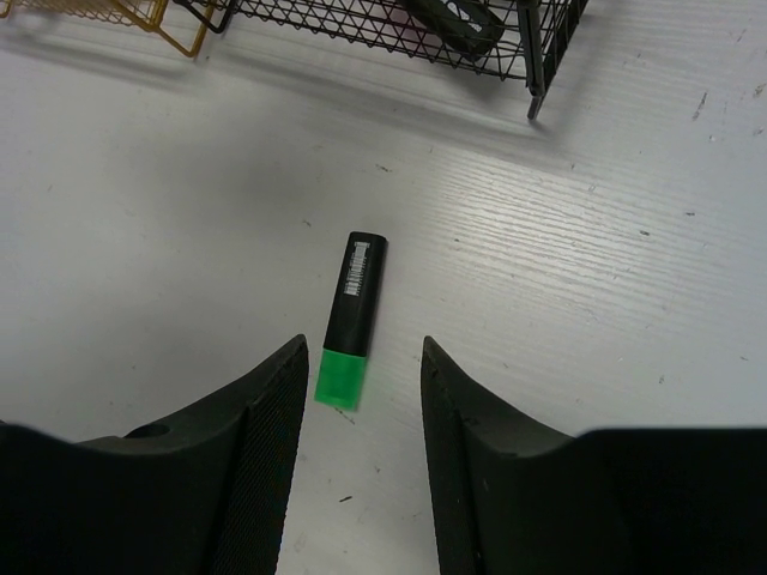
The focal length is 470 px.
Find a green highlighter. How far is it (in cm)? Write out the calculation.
Pixel: (355, 302)
Edge pixels: (335, 406), (367, 234)
Span in the image = √((367 − 335)² + (406 − 234)²) = 175 px
True span ≈ 10.3 cm
Distance from the camera = focal length × true span ÷ span in the image = 470 × 10.3 ÷ 175 = 27.7 cm
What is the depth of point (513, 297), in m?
0.258
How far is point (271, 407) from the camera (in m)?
0.097
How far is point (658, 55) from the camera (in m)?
0.242
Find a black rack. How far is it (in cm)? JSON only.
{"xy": [531, 30], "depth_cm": 17.6}
